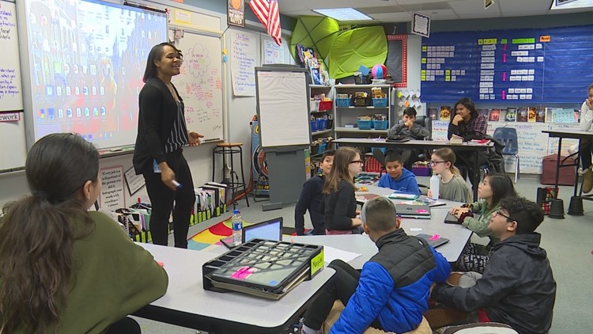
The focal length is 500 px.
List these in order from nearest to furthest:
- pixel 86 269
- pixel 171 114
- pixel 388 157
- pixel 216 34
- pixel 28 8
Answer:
pixel 86 269, pixel 171 114, pixel 28 8, pixel 388 157, pixel 216 34

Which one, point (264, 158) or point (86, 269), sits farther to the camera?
point (264, 158)

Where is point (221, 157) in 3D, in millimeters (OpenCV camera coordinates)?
(-916, -111, 6105)

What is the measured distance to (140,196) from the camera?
484 cm

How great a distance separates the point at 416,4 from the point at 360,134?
2657mm

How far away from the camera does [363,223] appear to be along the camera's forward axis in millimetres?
2184

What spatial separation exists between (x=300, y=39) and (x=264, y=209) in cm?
320

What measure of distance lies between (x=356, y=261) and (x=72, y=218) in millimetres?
1370

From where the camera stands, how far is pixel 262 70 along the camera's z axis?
19.0 feet

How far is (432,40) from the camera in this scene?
26.9ft

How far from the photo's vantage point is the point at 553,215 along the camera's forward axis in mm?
5336

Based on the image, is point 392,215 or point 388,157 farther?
point 388,157

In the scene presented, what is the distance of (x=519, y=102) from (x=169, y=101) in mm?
6597

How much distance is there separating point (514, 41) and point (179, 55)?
6.48m

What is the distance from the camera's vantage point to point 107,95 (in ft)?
13.7

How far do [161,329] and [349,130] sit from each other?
20.4 feet

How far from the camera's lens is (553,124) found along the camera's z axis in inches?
301

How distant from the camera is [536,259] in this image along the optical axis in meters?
2.14

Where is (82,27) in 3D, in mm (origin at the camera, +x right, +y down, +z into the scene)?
(-1664, -1085, 3873)

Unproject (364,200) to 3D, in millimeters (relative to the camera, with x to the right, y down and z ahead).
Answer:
(468, 230, 3404)

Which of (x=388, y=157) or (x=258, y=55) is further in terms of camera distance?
(x=258, y=55)

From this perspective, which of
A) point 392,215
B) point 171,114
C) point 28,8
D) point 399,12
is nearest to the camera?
point 392,215

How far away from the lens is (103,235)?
4.07 feet
